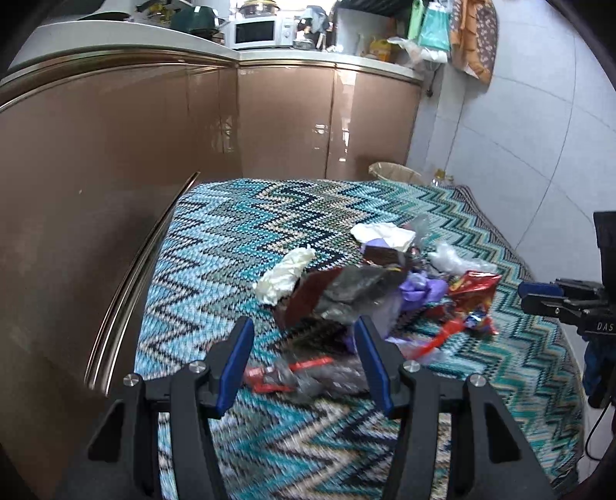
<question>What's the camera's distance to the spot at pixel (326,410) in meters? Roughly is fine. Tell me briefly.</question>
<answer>I'd say 0.16 m.</answer>
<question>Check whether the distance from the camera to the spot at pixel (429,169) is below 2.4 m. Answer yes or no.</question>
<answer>Yes</answer>
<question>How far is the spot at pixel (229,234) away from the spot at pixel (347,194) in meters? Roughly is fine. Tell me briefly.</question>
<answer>Estimated: 0.21 m.</answer>
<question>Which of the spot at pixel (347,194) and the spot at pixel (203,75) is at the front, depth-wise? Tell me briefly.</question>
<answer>The spot at pixel (347,194) is the nearer one.</answer>
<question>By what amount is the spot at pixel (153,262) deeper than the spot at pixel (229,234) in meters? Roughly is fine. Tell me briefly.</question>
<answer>Just about 0.05 m.</answer>
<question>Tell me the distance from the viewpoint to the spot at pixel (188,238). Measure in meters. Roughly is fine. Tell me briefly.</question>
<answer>Close to 0.29 m.</answer>
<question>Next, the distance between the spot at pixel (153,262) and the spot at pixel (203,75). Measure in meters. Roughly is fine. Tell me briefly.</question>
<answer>Just about 0.54 m.</answer>
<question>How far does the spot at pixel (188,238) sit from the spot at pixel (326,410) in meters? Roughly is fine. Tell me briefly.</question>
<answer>Straight line: 0.26 m.</answer>
